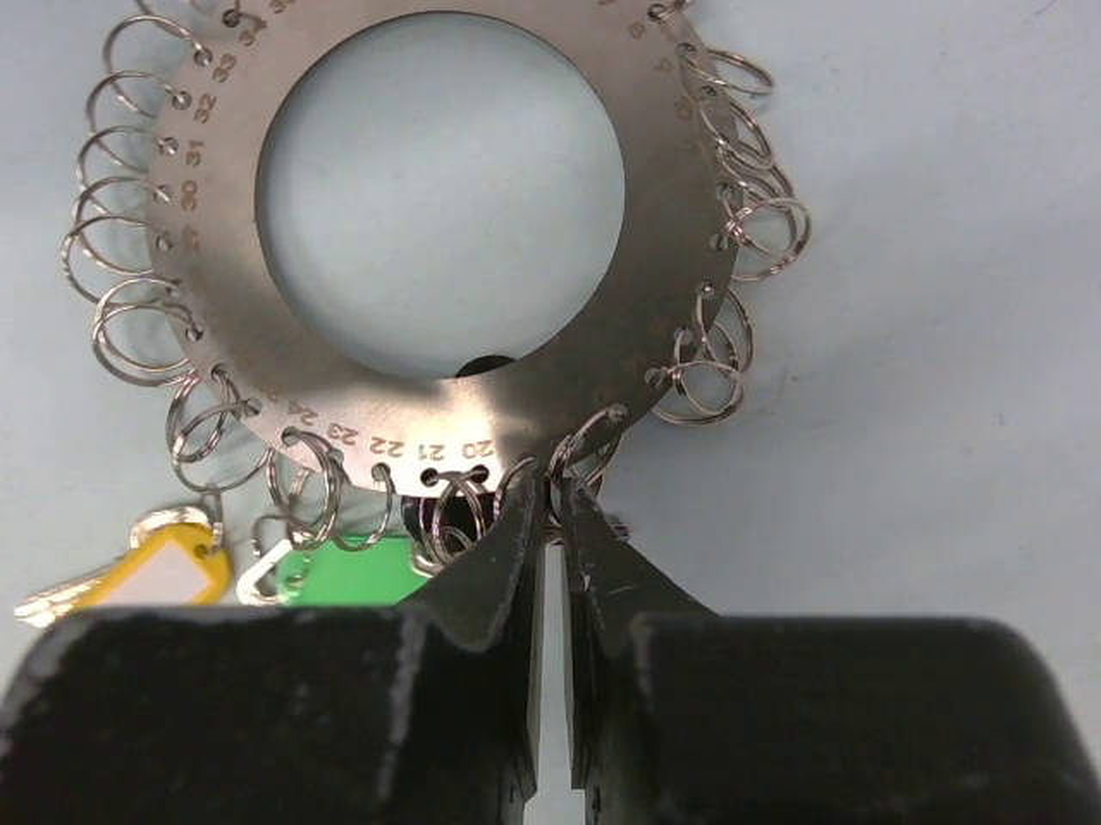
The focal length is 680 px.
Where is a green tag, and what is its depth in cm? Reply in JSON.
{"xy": [375, 574], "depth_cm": 16.4}
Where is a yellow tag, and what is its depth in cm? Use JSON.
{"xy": [174, 568], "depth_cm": 16.1}
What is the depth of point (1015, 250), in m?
0.170
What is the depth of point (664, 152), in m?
0.159
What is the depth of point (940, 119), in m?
0.169
